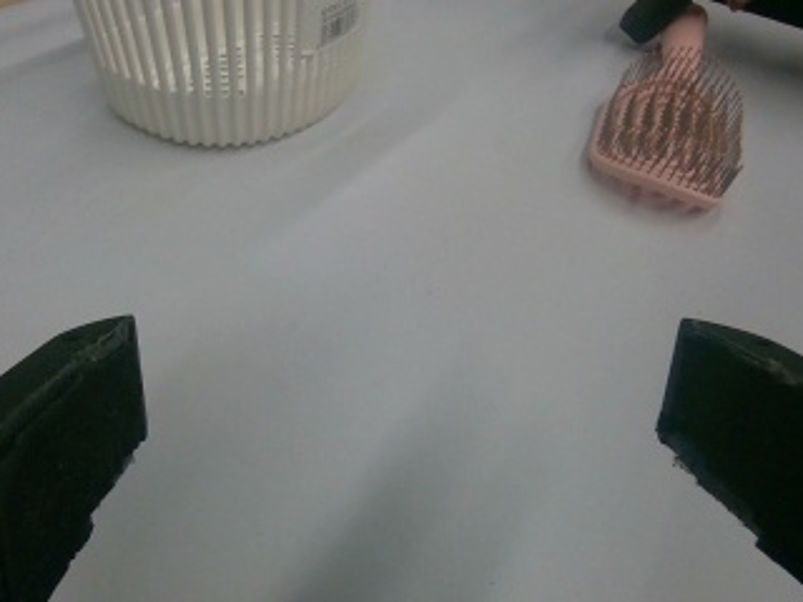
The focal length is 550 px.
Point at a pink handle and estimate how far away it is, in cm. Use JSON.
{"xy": [683, 33], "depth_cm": 36.6}
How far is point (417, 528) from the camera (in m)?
0.170
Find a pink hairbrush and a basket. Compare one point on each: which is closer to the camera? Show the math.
Pink hairbrush: pixel (666, 144), depth ≈ 30.1 cm
Basket: pixel (227, 71), depth ≈ 23.9 cm
Depths: 23.9 < 30.1
Closer to the camera: basket
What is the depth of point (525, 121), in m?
0.321
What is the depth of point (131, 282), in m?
0.218
